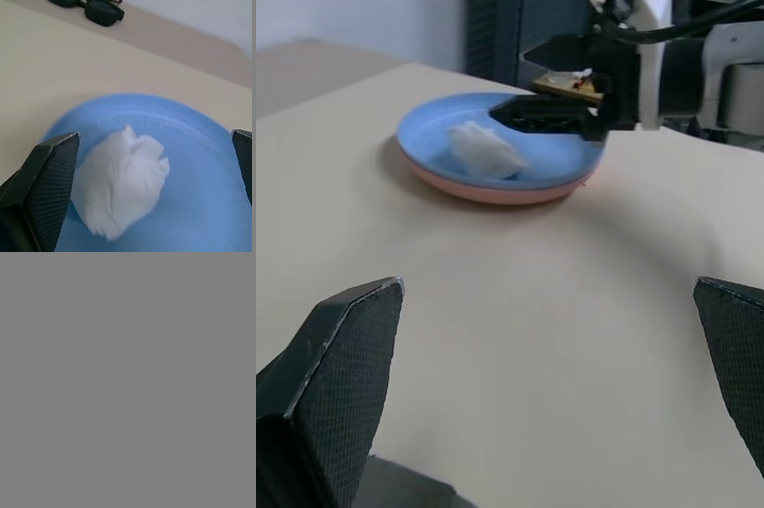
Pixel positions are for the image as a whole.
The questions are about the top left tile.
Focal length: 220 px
(1) Find the real distance, not the image one, between the white crumpled wad at pixel column 121, row 186 and the spot at column 144, row 132. I need it in centimetres.
Solution: roughly 7.0 centimeters
(2) Compute the depth of the spot at column 160, row 65 in camera coordinates. I need it in centimetres.
Solution: roughly 36.1 centimeters
(3) Length of the straight line joining the spot at column 160, row 65 and the spot at column 226, row 224? I need it in centimetres.
Solution: roughly 26.4 centimeters
(4) Calculate the distance from the spot at column 111, row 8 to the spot at column 250, row 150. I need it in centimetres.
Solution: roughly 41.0 centimeters
(5) what depth is the white crumpled wad at pixel column 121, row 186 at
I need it in centimetres.
Solution: roughly 16.1 centimeters
(6) Let me know the depth of the spot at column 144, row 132. I need it in centimetres.
Solution: roughly 21.5 centimeters
(7) Could you figure out which of the spot at column 157, row 194 and the spot at column 250, row 150 is farther away?
Solution: the spot at column 157, row 194
(8) I'm trying to figure out if the spot at column 176, row 115 or the spot at column 111, row 8 is closer to the camera. Which?
Solution: the spot at column 176, row 115
